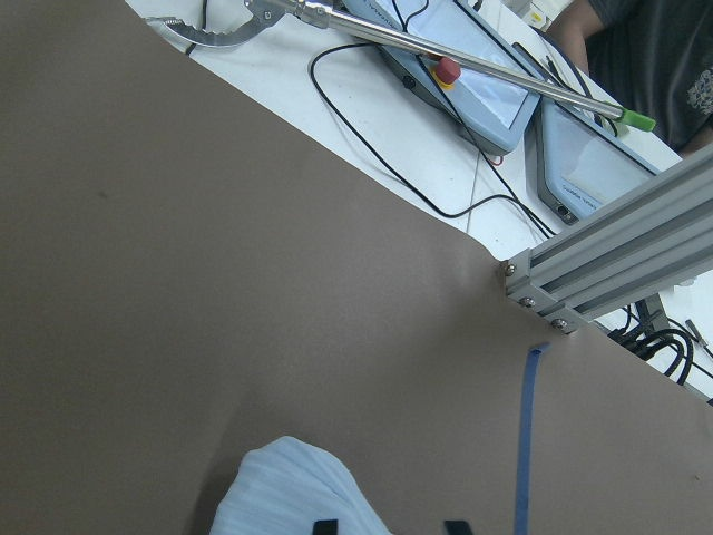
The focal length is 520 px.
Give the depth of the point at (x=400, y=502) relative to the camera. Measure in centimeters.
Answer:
25.6 cm
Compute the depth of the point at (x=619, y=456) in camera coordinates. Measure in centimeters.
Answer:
36.1 cm
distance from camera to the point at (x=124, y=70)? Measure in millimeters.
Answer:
283 mm
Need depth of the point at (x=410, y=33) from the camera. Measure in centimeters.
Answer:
61.5 cm
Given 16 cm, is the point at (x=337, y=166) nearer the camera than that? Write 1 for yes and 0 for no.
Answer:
0
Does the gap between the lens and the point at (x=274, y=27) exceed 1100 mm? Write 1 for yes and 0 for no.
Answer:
0
